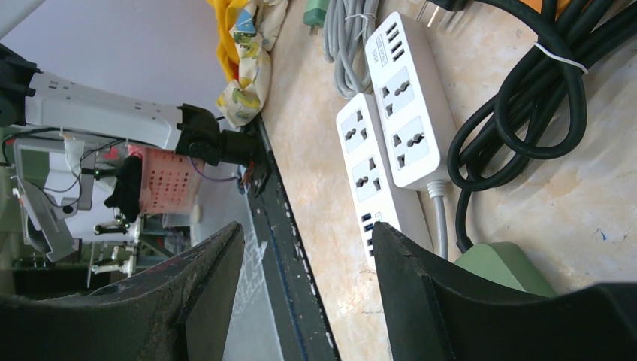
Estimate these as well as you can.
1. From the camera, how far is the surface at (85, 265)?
328.4cm
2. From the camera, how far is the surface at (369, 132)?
28.8cm
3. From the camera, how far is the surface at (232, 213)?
71.2cm
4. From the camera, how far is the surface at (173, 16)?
69.7cm
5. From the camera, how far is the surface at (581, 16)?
16.1cm
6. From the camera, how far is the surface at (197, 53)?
76.8cm
